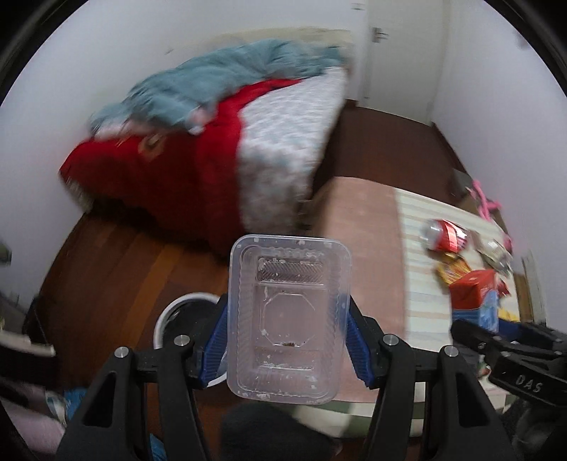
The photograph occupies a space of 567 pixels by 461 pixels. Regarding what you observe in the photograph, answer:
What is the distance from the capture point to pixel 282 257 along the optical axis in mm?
116

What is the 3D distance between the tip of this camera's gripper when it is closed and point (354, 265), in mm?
282

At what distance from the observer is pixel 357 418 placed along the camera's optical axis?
0.228m

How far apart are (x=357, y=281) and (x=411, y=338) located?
145mm

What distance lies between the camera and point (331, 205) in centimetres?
48.3

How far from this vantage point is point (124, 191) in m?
0.778

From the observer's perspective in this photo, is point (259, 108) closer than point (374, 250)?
No

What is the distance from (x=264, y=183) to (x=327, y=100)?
606 mm

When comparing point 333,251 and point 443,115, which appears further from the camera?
point 443,115

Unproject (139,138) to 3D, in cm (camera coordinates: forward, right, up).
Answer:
(63.1, -56.5, 39.6)

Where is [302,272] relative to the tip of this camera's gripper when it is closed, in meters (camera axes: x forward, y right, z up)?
(-0.015, 0.009, 0.018)

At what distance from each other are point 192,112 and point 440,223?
0.695m

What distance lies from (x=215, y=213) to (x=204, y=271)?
1.010 ft

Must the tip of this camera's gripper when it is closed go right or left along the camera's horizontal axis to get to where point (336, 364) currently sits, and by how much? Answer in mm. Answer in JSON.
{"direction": "right", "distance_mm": 26}

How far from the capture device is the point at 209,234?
30.61 inches

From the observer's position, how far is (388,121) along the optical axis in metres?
1.815

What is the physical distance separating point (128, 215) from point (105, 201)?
338 mm

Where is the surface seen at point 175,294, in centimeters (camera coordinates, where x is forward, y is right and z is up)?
(79.6, -45.6, -22.3)

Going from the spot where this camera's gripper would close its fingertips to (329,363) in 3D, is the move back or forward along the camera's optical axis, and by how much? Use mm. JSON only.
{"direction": "back", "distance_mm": 31}

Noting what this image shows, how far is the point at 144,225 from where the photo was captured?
3.350 ft

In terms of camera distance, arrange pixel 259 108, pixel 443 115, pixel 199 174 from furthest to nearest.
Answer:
1. pixel 443 115
2. pixel 259 108
3. pixel 199 174

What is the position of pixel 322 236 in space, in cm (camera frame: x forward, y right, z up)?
(43.6, 7.3, 0.9)

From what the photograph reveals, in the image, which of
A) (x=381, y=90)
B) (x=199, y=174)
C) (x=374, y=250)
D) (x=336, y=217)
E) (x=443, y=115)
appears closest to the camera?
(x=374, y=250)

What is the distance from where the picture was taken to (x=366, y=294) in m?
0.350

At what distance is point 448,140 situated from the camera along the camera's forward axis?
151.6cm

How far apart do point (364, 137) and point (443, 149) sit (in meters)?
0.895

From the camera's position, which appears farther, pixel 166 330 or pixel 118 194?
pixel 118 194
